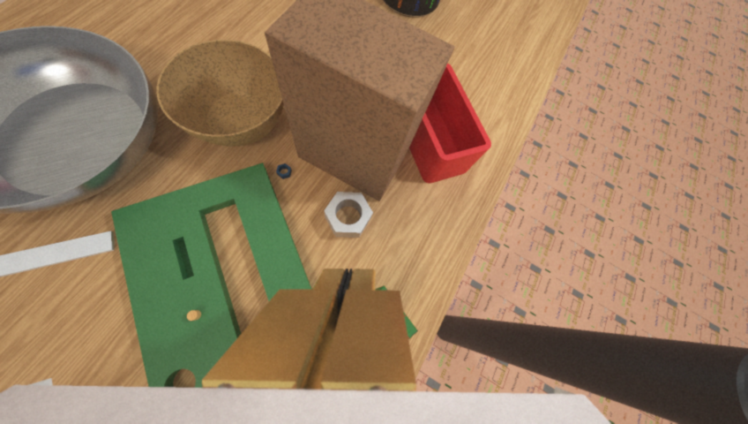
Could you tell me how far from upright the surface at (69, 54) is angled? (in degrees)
33
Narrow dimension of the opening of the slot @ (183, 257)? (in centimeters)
0.9
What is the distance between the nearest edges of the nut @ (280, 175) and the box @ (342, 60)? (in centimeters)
1.5
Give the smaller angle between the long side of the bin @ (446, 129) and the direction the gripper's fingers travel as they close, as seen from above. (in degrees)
70
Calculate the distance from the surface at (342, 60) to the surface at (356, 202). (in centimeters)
12.8
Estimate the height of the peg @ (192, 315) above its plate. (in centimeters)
0.6
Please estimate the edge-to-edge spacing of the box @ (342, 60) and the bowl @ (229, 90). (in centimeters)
2.1
